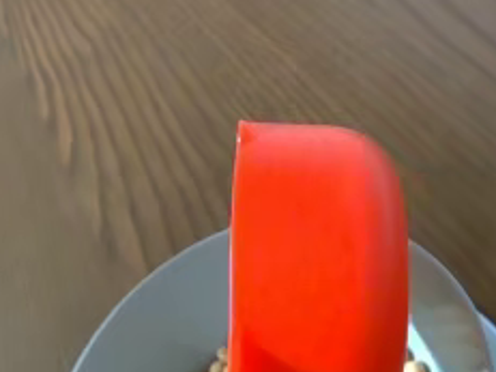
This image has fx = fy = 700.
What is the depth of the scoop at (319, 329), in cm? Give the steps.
True size ≈ 2.5 cm
Opposite edges: (230, 326), (403, 332)
Size in the image = √((403 − 230)² + (332 − 326)²) = 173 px
Distance = focal length × true size ÷ size in the image = 700 × 2.5 ÷ 173 = 10.1 cm
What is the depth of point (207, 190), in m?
0.354
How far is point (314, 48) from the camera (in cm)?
37.6
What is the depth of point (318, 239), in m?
0.100
